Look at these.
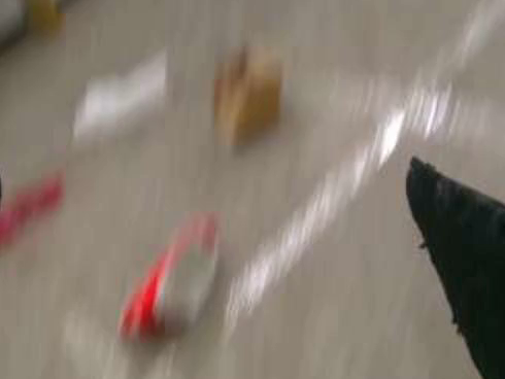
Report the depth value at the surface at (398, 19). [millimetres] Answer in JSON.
{"answer_mm": 964}
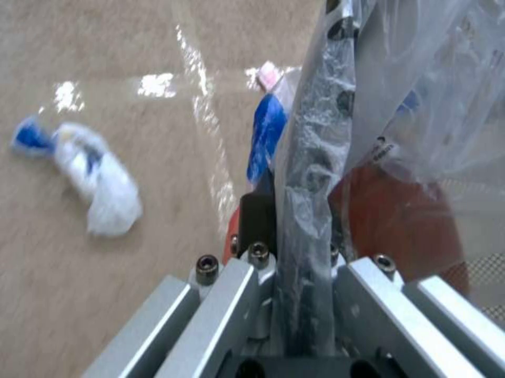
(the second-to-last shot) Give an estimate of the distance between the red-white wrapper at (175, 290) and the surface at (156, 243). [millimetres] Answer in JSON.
{"answer_mm": 139}
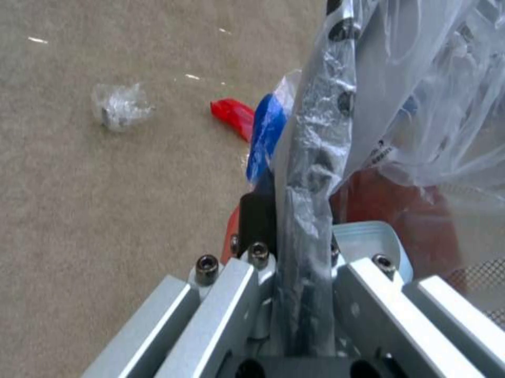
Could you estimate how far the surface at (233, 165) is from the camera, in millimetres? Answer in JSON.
{"answer_mm": 604}
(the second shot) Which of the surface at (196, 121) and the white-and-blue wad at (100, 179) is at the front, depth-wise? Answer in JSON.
{"answer": "white-and-blue wad at (100, 179)"}
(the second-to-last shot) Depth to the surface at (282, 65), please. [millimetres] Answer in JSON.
{"answer_mm": 599}
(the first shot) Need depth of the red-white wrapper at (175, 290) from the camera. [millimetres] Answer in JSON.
{"answer_mm": 639}
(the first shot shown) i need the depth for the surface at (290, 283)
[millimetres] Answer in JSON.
{"answer_mm": 625}
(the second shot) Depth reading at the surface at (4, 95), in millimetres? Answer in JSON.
{"answer_mm": 393}
